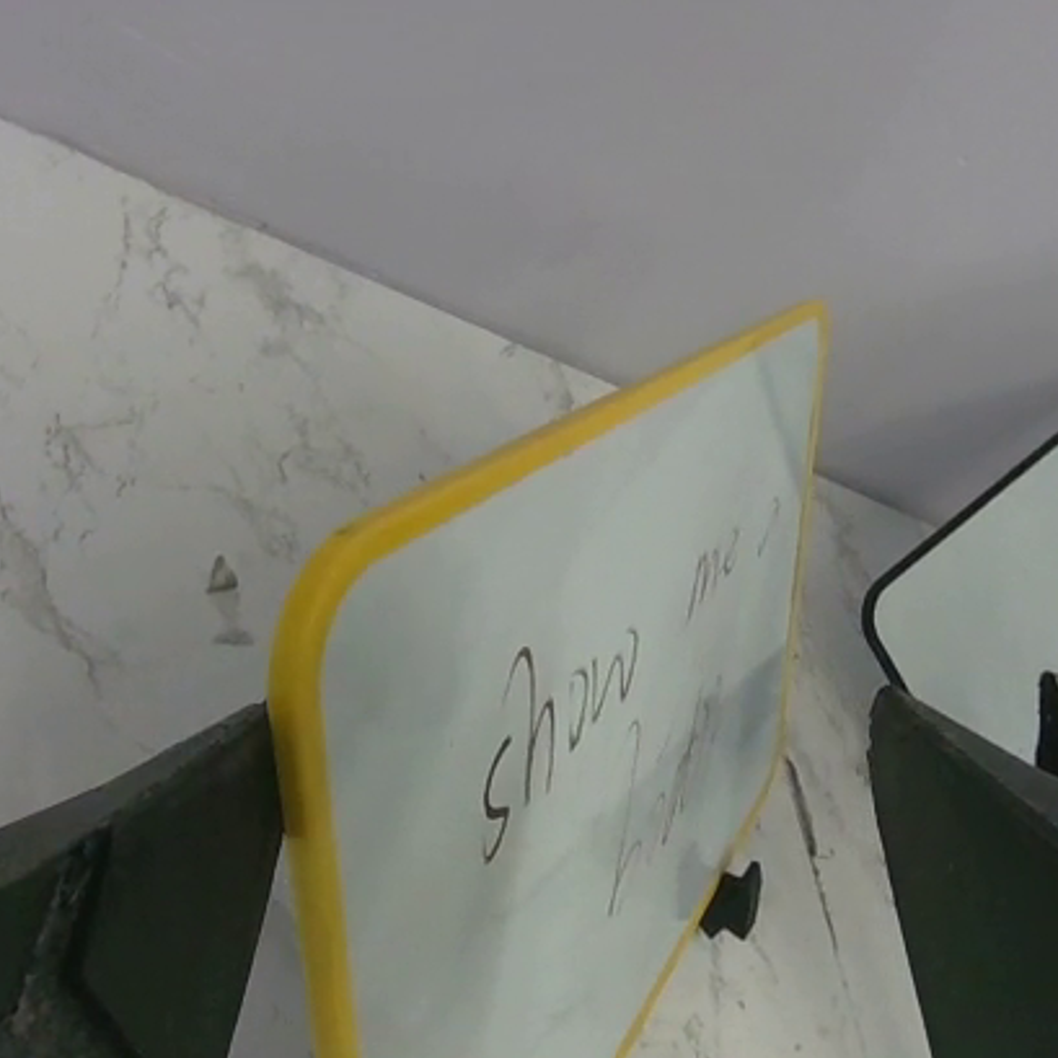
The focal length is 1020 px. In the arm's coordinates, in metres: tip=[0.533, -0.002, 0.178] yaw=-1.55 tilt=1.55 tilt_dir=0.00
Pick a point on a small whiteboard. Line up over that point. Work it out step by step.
Small whiteboard: at (531, 666)
Going straight down, the gripper lands at: (429, 802)
Gap right in the picture ≈ 0.020 m
Gap up in the picture ≈ 0.036 m
Picture right, in the arm's axes = (cos(yaw), sin(yaw)) = (cos(-1.55), sin(-1.55)) = (0.021, -1.000)
Picture up, in the arm's axes = (-sin(yaw), cos(yaw)) = (1.000, 0.021)
Move = gap right × picture right + gap up × picture up = 0.020 × (0.021, -1.000) + 0.036 × (1.000, 0.021) = (0.036, -0.019) m
Target = tip + move = (0.533, -0.002) + (0.036, -0.019) = (0.569, -0.021) m
Length of the move = √(0.036² + (-0.019)²) = 0.041 m
Lined up to begin with (within 0.02 m)? 0.041 ≥ 0.02, so no
